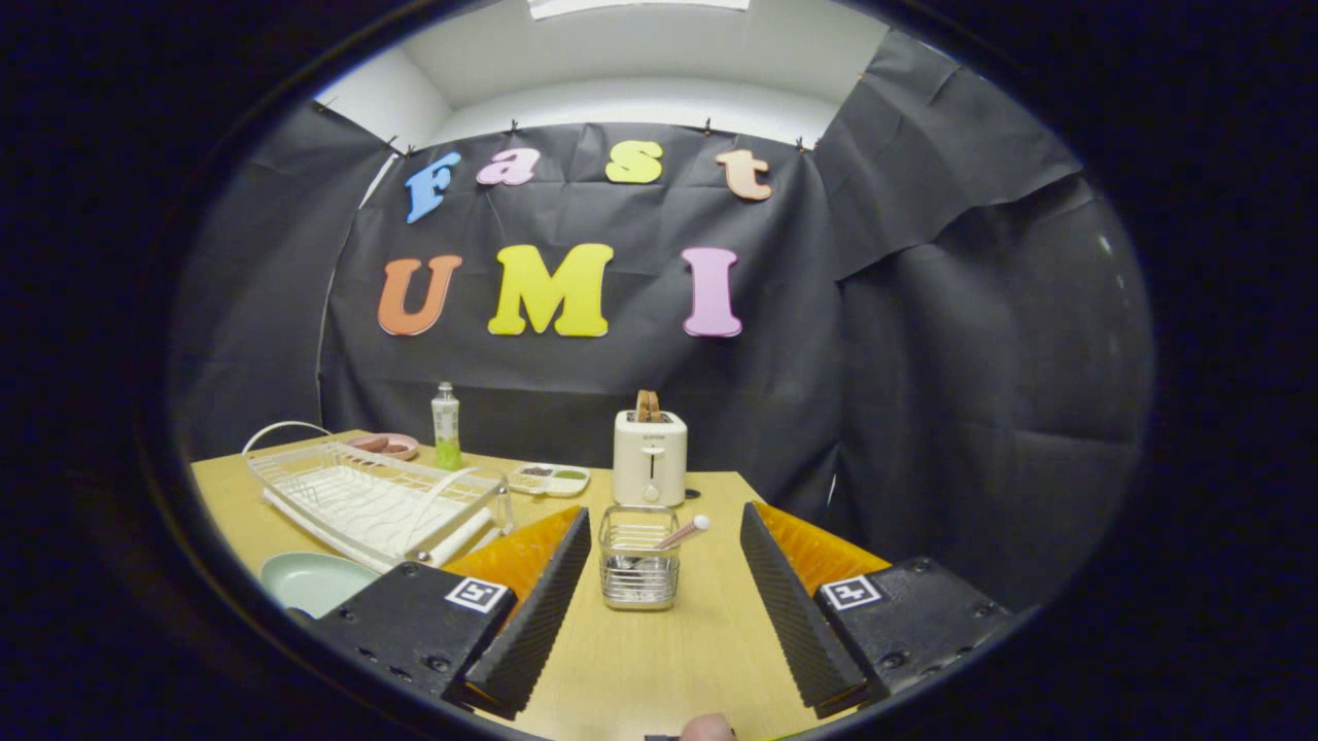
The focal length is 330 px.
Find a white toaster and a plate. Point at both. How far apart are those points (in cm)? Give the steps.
White toaster: at (647, 444), depth ~ 50.6 cm
Plate: at (395, 438), depth ~ 62.0 cm
Gap across the image ~ 67.1 cm
Depth gap = 62.0 - 50.6 = 11.4 cm
Distance = sqrt(gap across the image**2 + depth gap**2) = sqrt(67.1**2 + 11.4**2) = 68.1 cm
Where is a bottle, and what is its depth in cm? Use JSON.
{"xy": [446, 402], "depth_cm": 56.2}
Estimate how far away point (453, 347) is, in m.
0.80
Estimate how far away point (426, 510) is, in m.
0.33
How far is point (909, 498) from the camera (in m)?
0.57
